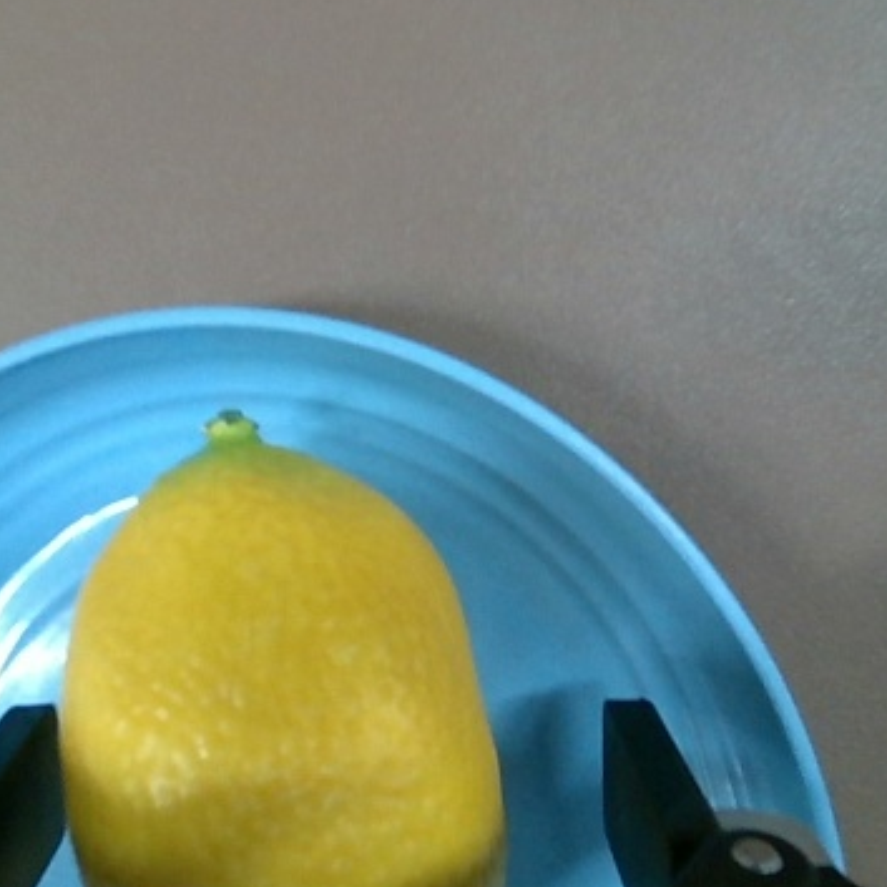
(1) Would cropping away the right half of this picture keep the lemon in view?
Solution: Yes.
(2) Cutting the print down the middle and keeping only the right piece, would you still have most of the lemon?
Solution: No.
